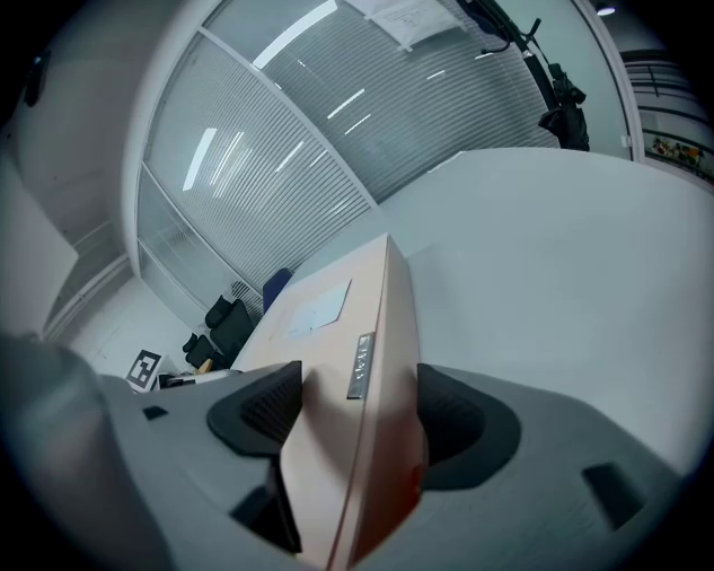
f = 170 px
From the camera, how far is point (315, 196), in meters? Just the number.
0.773
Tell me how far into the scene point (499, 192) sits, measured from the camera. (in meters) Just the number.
0.212
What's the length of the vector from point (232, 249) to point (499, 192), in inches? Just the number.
54.2
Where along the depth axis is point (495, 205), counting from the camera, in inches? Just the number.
7.8
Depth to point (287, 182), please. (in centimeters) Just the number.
73.6
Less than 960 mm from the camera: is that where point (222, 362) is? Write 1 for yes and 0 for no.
0
